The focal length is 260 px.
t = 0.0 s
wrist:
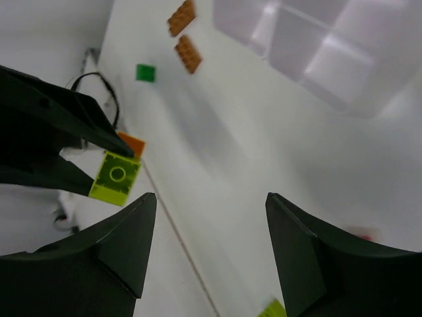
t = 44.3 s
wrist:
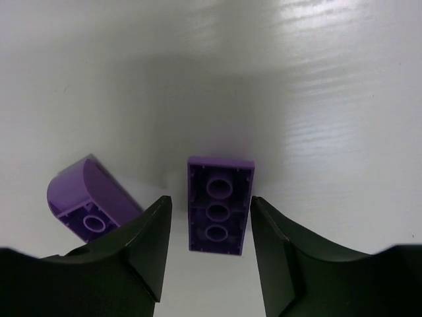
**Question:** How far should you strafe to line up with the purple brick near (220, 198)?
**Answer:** 5 millimetres right

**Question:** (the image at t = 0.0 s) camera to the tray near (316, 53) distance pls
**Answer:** 276 millimetres

